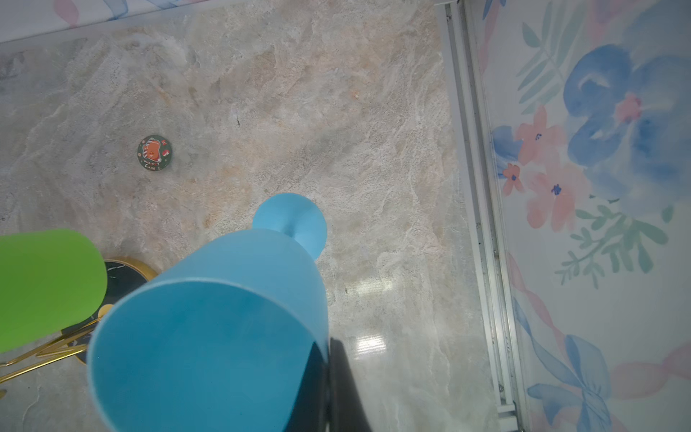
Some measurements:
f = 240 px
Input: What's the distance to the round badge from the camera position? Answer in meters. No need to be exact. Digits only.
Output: 0.35
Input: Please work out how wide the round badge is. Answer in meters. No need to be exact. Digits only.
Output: 0.05
